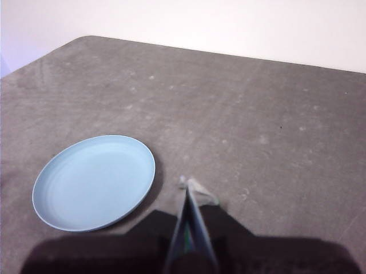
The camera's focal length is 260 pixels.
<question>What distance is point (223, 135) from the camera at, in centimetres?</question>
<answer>53 cm.</answer>
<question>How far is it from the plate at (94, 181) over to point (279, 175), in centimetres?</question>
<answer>32 cm.</answer>
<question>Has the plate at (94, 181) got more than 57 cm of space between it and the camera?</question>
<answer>Nope.</answer>
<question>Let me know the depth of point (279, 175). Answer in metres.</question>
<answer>0.44 m.</answer>
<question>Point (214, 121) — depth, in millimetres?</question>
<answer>562 mm.</answer>
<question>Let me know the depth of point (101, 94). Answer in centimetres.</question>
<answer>68 cm.</answer>
